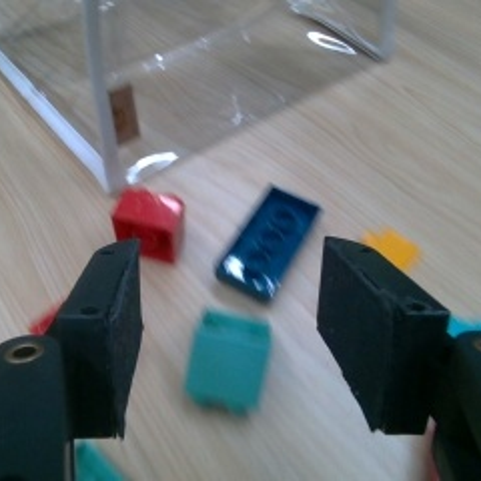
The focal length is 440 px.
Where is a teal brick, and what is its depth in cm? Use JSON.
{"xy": [231, 345], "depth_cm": 18.1}
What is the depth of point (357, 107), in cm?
30.4
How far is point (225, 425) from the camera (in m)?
0.182
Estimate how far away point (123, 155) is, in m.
0.274
